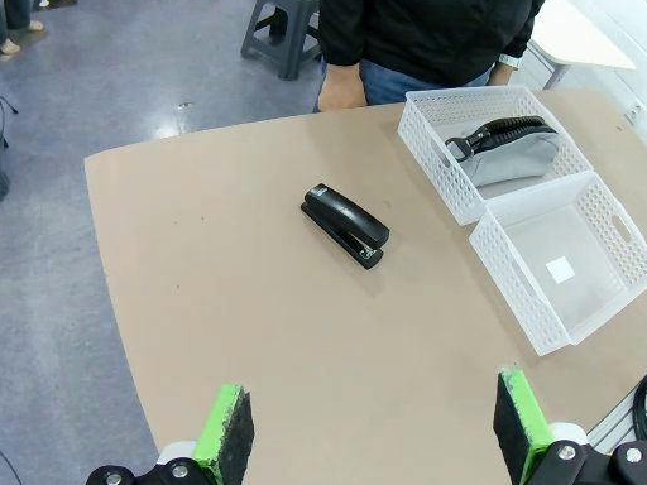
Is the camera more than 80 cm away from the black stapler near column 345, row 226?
No.

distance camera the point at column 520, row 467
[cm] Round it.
It's 10 cm away.

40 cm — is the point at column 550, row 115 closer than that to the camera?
No.

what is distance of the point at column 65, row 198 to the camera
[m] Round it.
Close to 1.54 m.

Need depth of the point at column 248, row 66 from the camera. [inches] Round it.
83 in from the camera.

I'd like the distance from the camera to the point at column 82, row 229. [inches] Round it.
Roughly 59 in from the viewpoint.

